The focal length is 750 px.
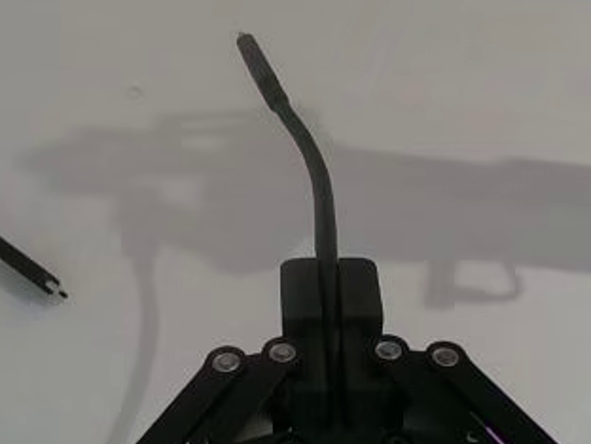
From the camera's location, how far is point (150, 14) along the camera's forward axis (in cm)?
42.9

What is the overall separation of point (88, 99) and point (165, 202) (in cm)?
8.2

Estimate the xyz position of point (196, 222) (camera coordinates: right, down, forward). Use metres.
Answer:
(-0.042, 0.000, 0.317)

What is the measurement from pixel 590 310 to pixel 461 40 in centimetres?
19.6

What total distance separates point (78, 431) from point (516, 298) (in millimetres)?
174

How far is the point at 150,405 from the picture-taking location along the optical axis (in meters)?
0.256

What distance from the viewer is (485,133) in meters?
0.376

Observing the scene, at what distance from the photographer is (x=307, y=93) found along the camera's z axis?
38.7 cm

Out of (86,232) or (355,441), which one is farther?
(86,232)

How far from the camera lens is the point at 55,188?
1.065ft

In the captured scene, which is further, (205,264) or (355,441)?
(205,264)

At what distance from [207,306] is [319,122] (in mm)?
126

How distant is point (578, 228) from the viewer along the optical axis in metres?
0.334

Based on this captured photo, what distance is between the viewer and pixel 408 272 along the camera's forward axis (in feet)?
1.010

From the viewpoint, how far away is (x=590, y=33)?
456 millimetres

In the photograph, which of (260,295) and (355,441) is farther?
(260,295)

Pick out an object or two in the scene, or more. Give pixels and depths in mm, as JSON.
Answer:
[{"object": "raised plug", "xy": [252, 48], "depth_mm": 410}]

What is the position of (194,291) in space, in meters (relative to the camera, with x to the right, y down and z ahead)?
(-0.039, 0.027, 0.292)
